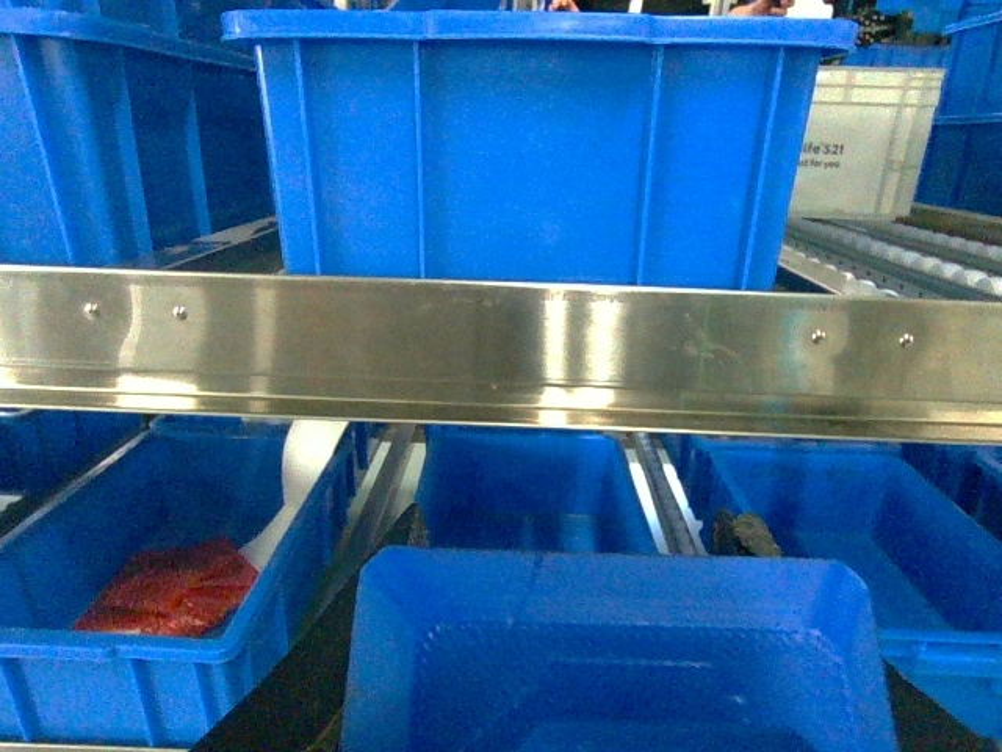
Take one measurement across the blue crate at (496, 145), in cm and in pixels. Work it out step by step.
Physical size ≈ 30.8 cm
Edges: (269, 138), (799, 155)
Apparent size = √((799 - 269)² + (155 - 138)²) = 530 px
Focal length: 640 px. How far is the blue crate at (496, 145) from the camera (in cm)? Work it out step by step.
Distance from the camera = focal length · physical size / apparent size = 640 · 30.8 / 530 = 37.2 cm
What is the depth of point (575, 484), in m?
1.11
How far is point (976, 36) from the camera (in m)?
1.09
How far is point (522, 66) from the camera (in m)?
0.34
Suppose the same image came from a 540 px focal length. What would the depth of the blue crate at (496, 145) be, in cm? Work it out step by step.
Distance from the camera = focal length · physical size / apparent size = 540 · 30.8 / 530 = 31.4 cm
